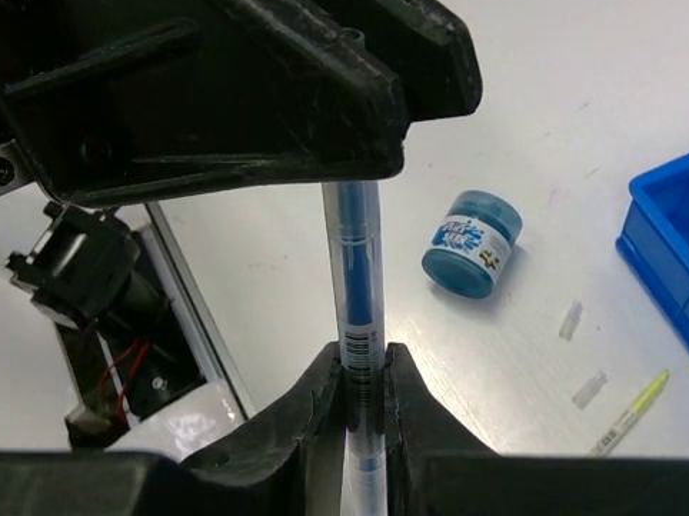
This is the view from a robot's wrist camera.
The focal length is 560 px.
the surface at (609, 352) vs the surface at (43, 145), which is further away -> The surface at (609, 352)
How far do you reckon the surface at (43, 145) is from the surface at (252, 432) (cm)? -> Approximately 7.2 centimeters
What depth does the camera see the surface at (190, 32) at (cm)? -> Approximately 8.9 centimeters
The surface at (458, 349) is how far from the camera (cm)? -> Approximately 46.6 centimeters
In three-dimensional space, how far apart are the surface at (651, 42) and the surface at (172, 183) (cm)? -> Approximately 63.5 centimeters
Tell me how far it is between the surface at (190, 32) and the surface at (609, 352). (in cm) -> Approximately 43.2 centimeters
I need to know: is the surface at (172, 183) over 5.4 centimeters from the camera? Return a boolean. -> True
I need to know which is nearer the camera, the surface at (252, 432) or the surface at (651, 42). -> The surface at (252, 432)
